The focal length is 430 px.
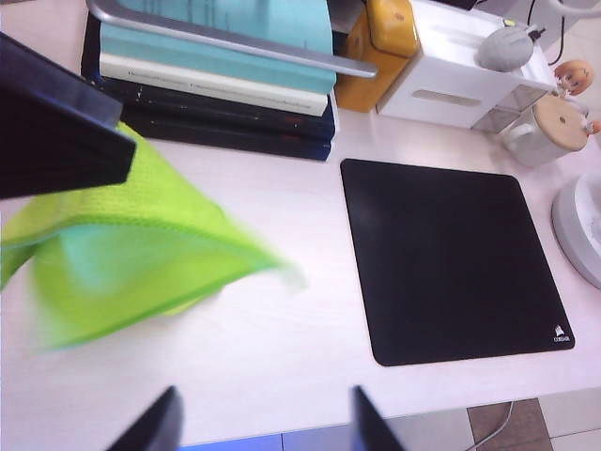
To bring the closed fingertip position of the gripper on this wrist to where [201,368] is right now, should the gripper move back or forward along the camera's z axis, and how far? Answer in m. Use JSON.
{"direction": "forward", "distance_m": 0.311}

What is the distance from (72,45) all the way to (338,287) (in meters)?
0.42

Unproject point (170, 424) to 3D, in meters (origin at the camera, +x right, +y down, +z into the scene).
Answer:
(-0.027, 0.039, 0.084)

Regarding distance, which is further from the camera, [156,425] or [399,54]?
[399,54]

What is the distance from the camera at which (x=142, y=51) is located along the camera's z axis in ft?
1.43

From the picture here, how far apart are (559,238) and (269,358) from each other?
495 millimetres

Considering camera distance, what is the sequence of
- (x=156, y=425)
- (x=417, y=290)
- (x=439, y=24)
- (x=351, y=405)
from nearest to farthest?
(x=156, y=425) → (x=351, y=405) → (x=417, y=290) → (x=439, y=24)

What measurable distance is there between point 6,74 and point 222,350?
370 mm

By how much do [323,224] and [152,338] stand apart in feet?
0.76

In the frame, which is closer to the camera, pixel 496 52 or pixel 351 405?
pixel 351 405

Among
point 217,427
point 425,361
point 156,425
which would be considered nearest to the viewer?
point 156,425

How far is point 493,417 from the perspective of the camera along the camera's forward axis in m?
1.36

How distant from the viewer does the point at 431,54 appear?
541 millimetres

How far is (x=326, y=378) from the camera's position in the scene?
1.463 feet

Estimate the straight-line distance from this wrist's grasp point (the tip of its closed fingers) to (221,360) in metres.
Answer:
0.34

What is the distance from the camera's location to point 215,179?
0.50m

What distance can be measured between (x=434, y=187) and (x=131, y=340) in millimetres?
440

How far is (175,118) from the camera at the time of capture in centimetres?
48.0

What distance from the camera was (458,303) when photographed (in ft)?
1.79

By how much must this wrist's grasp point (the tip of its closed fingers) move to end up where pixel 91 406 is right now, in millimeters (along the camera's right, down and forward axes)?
(-173, 118, 268)

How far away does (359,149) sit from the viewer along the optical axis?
600 mm

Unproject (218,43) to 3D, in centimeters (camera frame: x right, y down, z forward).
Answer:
(-9.2, -19.0, 45.2)

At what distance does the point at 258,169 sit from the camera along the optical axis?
1.726ft

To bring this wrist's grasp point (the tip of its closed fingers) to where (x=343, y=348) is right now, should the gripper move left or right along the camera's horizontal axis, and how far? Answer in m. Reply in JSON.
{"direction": "right", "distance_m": 0.050}

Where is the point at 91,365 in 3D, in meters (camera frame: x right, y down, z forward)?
(-0.188, 0.124, 0.377)

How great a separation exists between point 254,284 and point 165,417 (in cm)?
38.3

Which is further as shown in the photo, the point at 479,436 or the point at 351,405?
the point at 479,436
